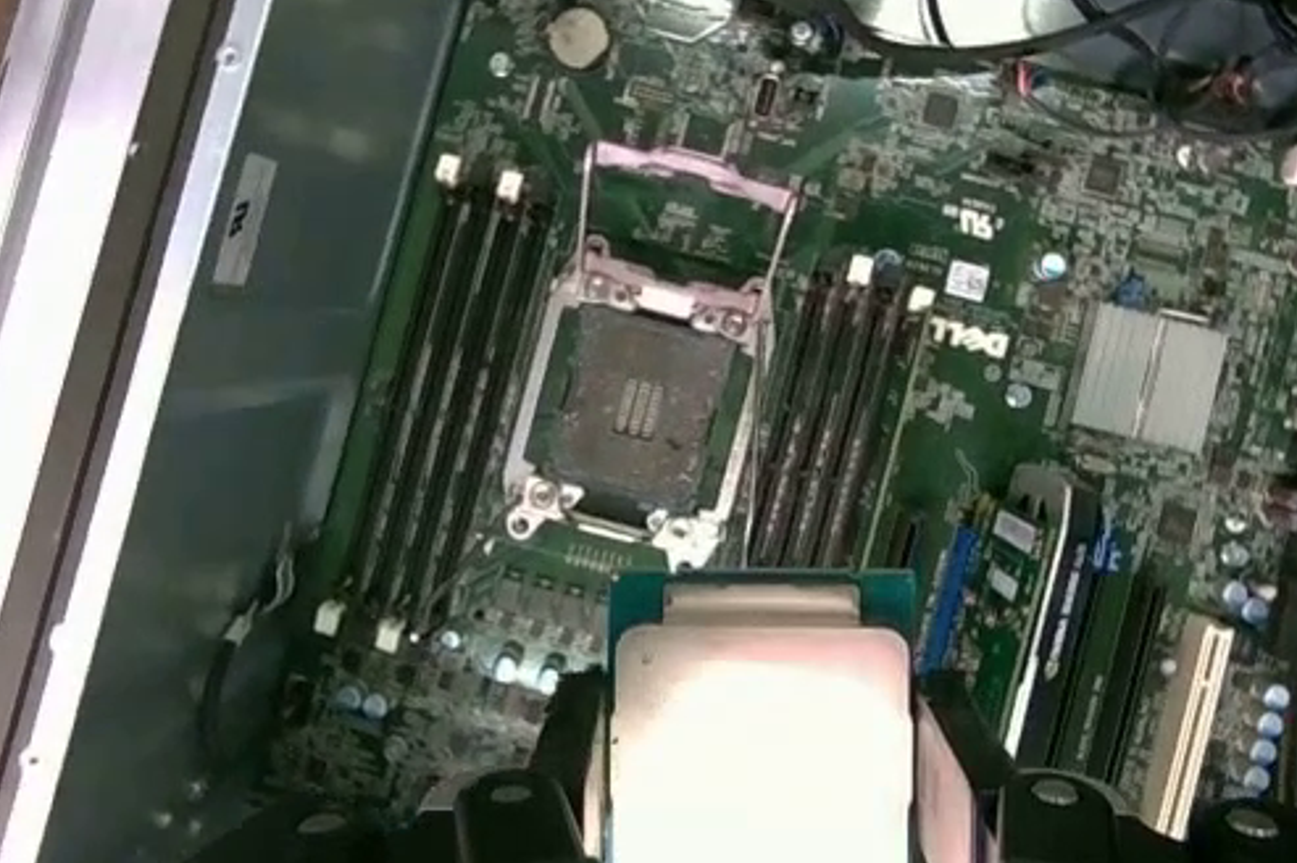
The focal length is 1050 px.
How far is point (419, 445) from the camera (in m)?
0.342
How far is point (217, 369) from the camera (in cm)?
24.4
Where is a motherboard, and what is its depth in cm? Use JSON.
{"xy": [748, 295], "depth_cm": 33.6}
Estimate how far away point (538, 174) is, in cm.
34.9
